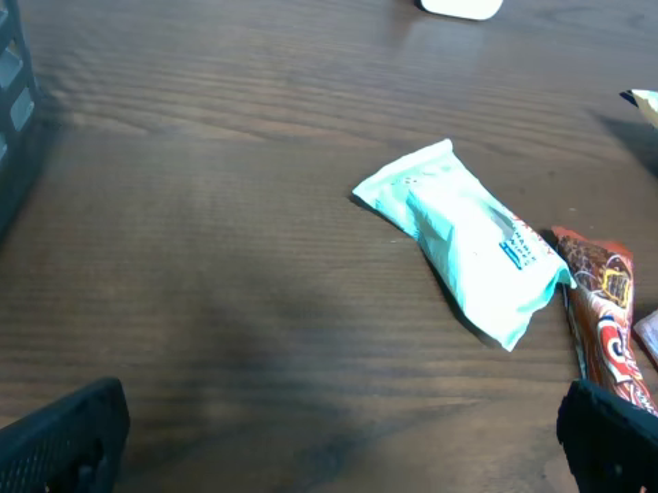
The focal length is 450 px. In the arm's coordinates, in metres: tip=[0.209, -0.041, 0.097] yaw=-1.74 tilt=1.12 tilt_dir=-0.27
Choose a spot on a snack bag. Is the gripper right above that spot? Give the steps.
Snack bag: at (499, 267)
Going straight down, the gripper lands at: (283, 488)
Gap right in the picture ≈ 0.100 m
Gap up in the picture ≈ 0.100 m
Picture right, in the arm's axes = (cos(yaw), sin(yaw)) = (cos(-1.74), sin(-1.74)) = (-0.168, -0.986)
Picture up, in the arm's axes = (-sin(yaw), cos(yaw)) = (0.986, -0.168)
Move = gap right * picture right + gap up * picture up = 0.100 * (-0.168, -0.986) + 0.100 * (0.986, -0.168) = (0.082, -0.115) m
Goal = tip + move = (0.209, -0.041) + (0.082, -0.115) = (0.291, -0.156) m
Distance to move = sqrt(0.082^2 + (-0.115)^2) = 0.141 m
Lined up (within 0.02 m)? 0.141 >= 0.02, so no
